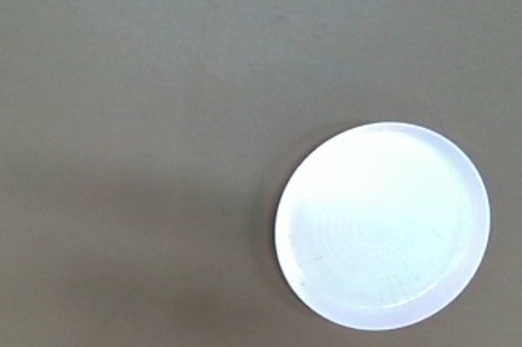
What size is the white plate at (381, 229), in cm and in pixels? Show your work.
Physical size ≈ 18.6 cm
Edges: (276, 226), (489, 226)
Apparent size = 489 − 276 = 213 px
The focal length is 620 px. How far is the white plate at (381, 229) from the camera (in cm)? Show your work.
Depth = focal length × physical size / apparent size = 620 × 18.6 / 213 = 54.1 cm
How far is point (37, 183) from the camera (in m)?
0.55
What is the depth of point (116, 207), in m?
0.55
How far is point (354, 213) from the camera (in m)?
0.55
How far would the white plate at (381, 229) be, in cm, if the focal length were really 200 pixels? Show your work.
Depth = focal length × physical size / apparent size = 200 × 18.6 / 213 = 17.5 cm
